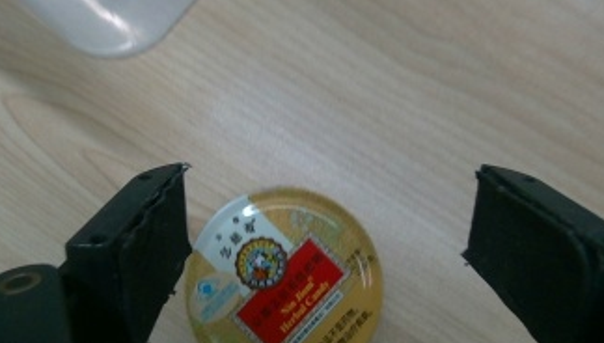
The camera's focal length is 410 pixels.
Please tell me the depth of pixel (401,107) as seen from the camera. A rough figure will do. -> 18 cm
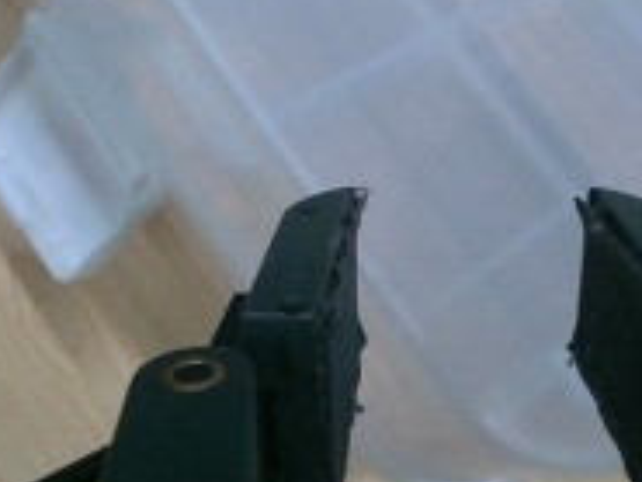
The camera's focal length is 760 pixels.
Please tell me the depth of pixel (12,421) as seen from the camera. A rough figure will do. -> 29 cm
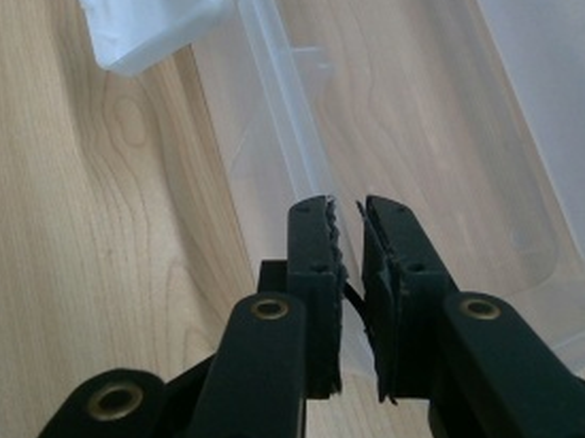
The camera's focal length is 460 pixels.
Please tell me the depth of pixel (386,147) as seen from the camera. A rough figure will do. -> 24 cm
